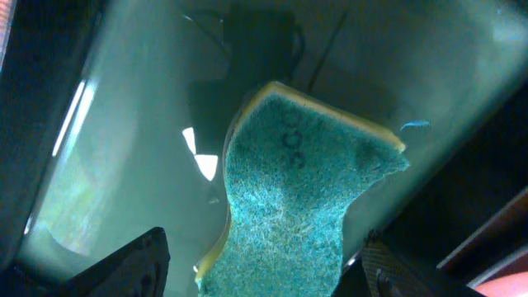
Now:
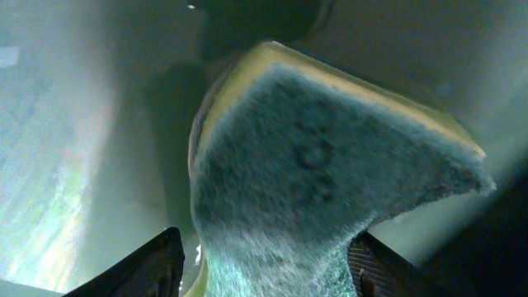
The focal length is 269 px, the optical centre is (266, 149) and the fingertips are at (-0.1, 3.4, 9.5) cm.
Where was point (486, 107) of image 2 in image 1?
[412, 125]
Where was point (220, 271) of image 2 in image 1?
[239, 221]
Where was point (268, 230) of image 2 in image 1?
[268, 187]
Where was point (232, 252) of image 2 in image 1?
[246, 204]
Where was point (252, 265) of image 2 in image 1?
[258, 214]
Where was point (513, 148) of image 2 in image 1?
[434, 150]
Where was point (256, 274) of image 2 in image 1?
[260, 222]
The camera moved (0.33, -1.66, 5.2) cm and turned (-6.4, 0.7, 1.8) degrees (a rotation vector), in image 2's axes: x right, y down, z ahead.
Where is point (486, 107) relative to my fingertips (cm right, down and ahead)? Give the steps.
Match in image 1: (412, 125)
Lens distortion: small
Without the rotation = (412, 125) rotated by (6.4, -0.7, -1.8) degrees = (409, 90)
Shift in x = 409 - 486 = -77 px
Pixels from centre = 409 - 266 = 143 px
Depth = (focal length × move right - pixels from centre × move ahead) / shift = (269 × 0.33 - 143 × 5.2) / (-77) = (88.77 - 743.6) / (-77) = -654.83 / (-77) = 8.5 cm
Right of the camera = (x - centre x) × depth / focal length = (486 - 266) × 8.5 / 269 = 7.0 cm
Down from the camera = (y - centre y) × depth / focal length = (107 - 149) × 8.5 / 269 = -1.3 cm
From the fingertips = (right, down, depth) - fingertips = (7.0, -1.3, 8.5) - (-0.1, 3.4, 9.5) = (7.1, -4.7, -1.0) cm
Is that point where the fingertips would close? no
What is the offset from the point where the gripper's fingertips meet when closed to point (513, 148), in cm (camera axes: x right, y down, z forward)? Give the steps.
Match in image 1: (434, 150)
Lens distortion: small
Without the rotation = (434, 150) rotated by (6.4, -0.7, -1.8) degrees = (430, 115)
Shift in x = 430 - 513 = -83 px
Pixels from centre = 430 - 266 = 164 px
Depth = (focal length × move right - pixels from centre × move ahead) / shift = (269 × 0.33 - 164 × 5.2) / (-83) = (88.77 - 852.8) / (-83) = -764.03 / (-83) = 9.2 cm
Right of the camera ≈ 8.6 cm
Down from the camera ≈ 0.0 cm
From the fingertips = (right, down, depth) - fingertips = (8.6, 0.0, 9.2) - (-0.1, 3.4, 9.5) = (8.7, -3.4, -0.3) cm
Is that point where the fingertips would close? no
